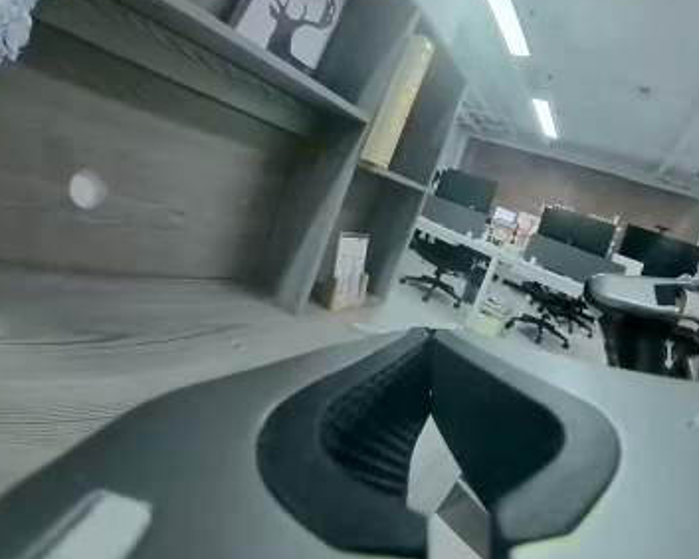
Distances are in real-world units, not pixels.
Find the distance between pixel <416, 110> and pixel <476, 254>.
104 inches

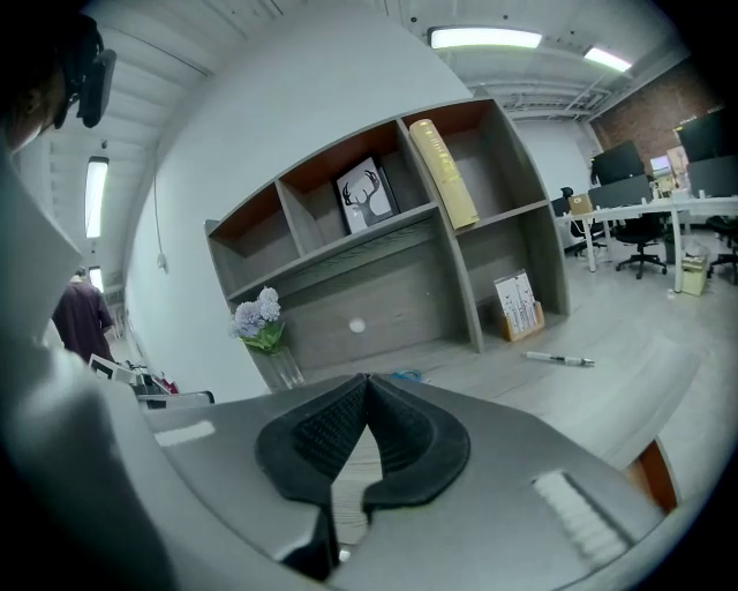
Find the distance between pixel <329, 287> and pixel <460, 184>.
17 inches

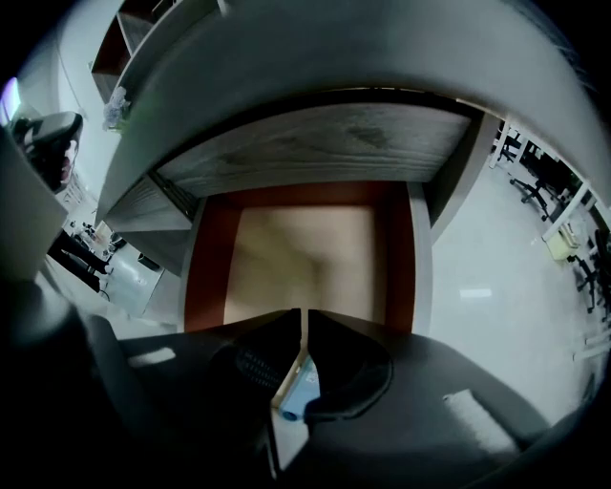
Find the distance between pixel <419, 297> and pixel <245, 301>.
6 inches

